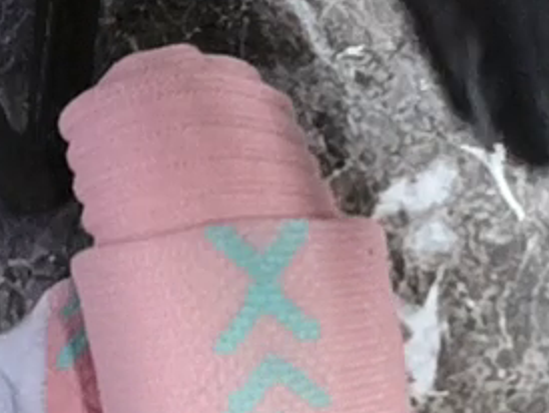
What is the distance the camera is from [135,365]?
0.083 m

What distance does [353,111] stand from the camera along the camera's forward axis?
0.432ft

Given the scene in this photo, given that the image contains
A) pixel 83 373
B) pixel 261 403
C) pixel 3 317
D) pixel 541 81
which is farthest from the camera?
pixel 3 317

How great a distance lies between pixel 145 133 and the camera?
8.9 cm

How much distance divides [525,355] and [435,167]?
0.039m

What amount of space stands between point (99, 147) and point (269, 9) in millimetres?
62

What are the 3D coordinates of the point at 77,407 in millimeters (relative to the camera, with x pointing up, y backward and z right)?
(-33, -108, -33)

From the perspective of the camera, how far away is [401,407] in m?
0.089

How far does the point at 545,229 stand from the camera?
0.120 meters

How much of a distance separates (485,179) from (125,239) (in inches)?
2.77

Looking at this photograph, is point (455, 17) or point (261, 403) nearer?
point (455, 17)

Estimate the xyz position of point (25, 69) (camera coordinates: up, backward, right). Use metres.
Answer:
(0.031, -0.148, -0.057)

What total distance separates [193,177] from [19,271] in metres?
0.068

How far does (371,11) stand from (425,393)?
2.98 inches

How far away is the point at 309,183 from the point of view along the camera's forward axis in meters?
0.097

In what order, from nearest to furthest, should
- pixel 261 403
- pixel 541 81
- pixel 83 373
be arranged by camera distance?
1. pixel 541 81
2. pixel 261 403
3. pixel 83 373

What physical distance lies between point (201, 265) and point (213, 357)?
0.037 feet

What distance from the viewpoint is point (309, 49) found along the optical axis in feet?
0.447

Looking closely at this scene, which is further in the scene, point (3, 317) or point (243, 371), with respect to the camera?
point (3, 317)

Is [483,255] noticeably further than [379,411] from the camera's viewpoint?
Yes

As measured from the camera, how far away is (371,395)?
8.6cm

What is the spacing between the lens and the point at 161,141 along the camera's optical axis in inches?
3.49

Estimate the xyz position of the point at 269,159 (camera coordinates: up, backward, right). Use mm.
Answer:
(6, -93, -1)
